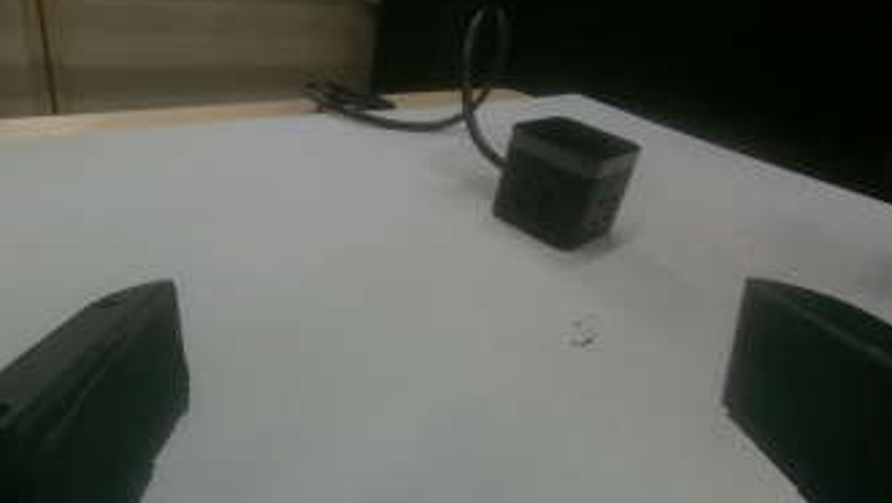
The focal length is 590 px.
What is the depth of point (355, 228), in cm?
31.8
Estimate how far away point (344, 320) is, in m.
0.25
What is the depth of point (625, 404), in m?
0.23
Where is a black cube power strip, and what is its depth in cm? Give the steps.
Pixel: (563, 187)
Edges: (540, 239), (582, 124)
Size in the image = √((582 − 540)² + (239 − 124)²) = 122 px
Real size ≈ 7.2 cm
Distance from the camera = focal length × real size / size in the image = 590 × 7.2 / 122 = 34.8 cm
